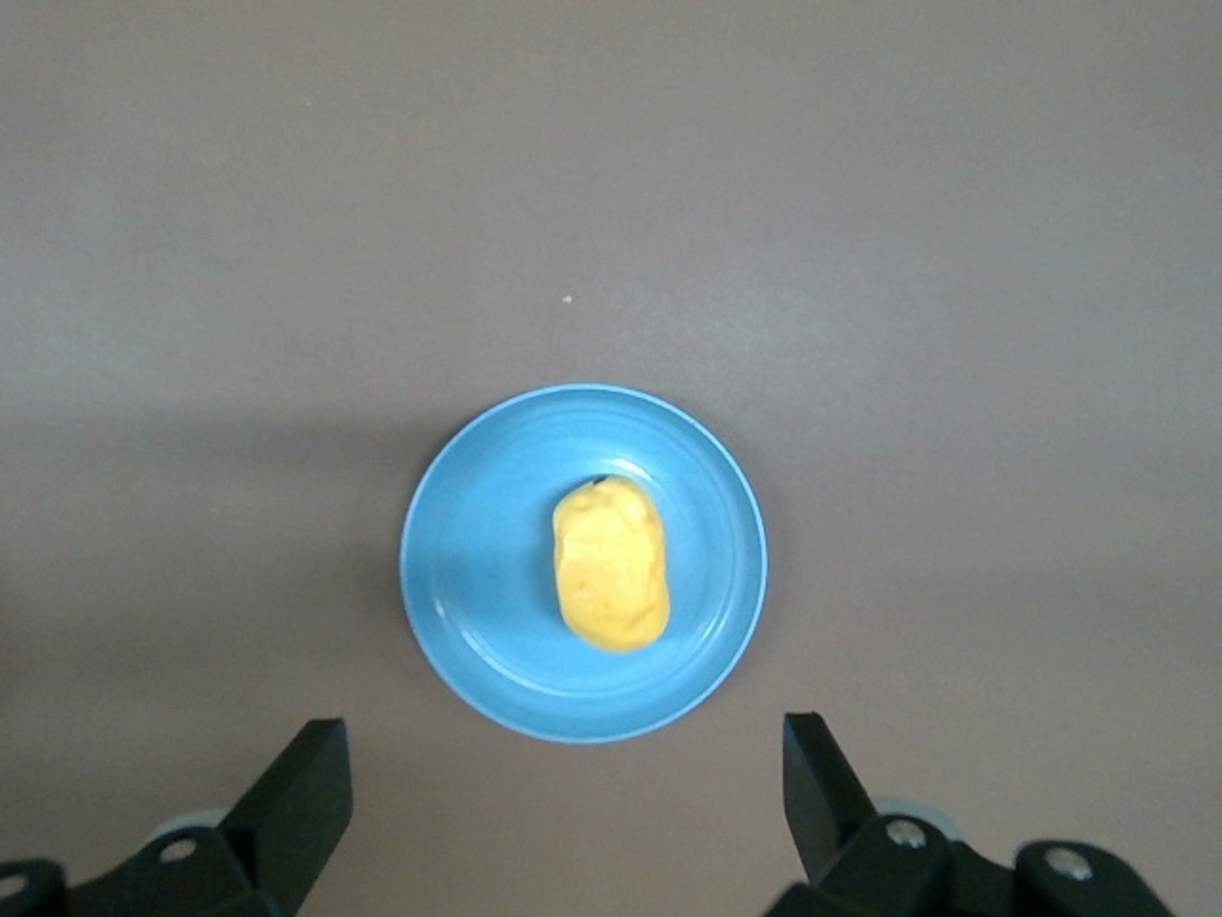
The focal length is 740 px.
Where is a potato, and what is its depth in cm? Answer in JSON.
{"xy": [611, 562], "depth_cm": 36.8}
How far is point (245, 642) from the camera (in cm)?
41.9
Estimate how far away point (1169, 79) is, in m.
0.398
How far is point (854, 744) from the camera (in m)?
0.430
